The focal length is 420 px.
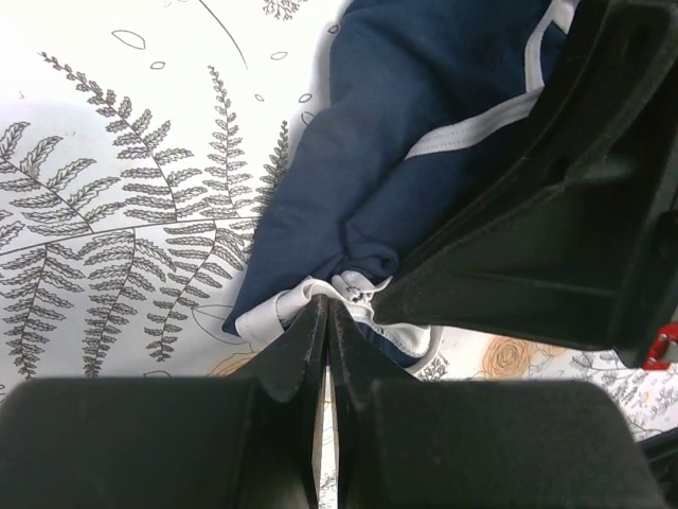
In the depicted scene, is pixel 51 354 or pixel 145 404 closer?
pixel 145 404

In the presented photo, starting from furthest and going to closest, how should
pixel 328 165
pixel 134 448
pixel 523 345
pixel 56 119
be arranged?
1. pixel 523 345
2. pixel 328 165
3. pixel 56 119
4. pixel 134 448

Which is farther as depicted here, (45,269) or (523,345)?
(523,345)

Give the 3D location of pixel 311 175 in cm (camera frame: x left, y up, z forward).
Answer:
(0.6, 2.9, 14.5)

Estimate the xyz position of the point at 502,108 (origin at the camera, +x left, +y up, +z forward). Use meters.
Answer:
(-0.060, 0.052, 0.144)

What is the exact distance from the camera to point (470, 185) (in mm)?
149

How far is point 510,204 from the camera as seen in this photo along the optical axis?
12.4 centimetres

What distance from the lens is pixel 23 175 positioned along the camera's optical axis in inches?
4.51

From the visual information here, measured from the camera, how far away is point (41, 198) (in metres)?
0.118

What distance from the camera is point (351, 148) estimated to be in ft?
0.475

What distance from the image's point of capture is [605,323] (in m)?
0.131

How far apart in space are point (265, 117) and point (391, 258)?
0.066 meters

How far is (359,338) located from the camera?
103mm

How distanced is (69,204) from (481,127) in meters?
0.135

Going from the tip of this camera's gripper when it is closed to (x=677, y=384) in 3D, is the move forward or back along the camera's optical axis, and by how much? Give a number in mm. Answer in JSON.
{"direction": "forward", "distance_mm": 182}

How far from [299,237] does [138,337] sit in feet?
0.213

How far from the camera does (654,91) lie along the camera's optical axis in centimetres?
9.2

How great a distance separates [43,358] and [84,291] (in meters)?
0.026

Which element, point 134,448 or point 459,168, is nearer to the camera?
point 134,448

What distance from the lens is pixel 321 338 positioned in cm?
11.1

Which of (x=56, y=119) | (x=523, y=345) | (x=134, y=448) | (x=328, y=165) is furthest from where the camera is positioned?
(x=523, y=345)

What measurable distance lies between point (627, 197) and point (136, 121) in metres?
0.142

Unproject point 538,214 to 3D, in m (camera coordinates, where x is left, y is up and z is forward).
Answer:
(-0.063, 0.013, 0.125)

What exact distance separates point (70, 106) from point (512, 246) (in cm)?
13.7

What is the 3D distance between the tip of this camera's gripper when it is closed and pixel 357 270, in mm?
19

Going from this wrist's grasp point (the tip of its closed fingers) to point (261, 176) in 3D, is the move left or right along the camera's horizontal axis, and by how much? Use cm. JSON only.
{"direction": "left", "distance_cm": 2.2}

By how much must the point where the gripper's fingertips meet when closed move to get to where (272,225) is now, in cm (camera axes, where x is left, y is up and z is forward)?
(1.9, 3.0, -0.4)
